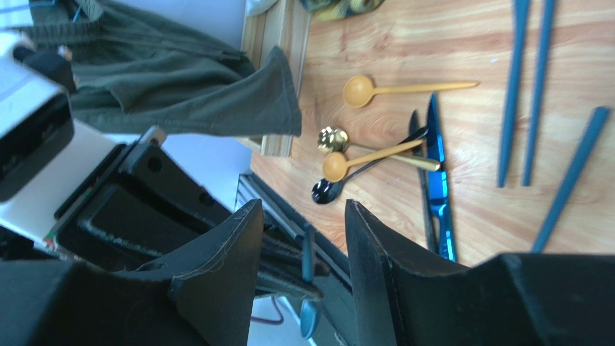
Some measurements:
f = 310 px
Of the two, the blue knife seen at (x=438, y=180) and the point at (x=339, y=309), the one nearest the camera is the blue knife seen at (x=438, y=180).
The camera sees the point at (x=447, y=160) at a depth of 11.4 inches.
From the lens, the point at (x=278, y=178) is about 24.6 inches away.
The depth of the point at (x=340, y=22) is 18.0 inches.
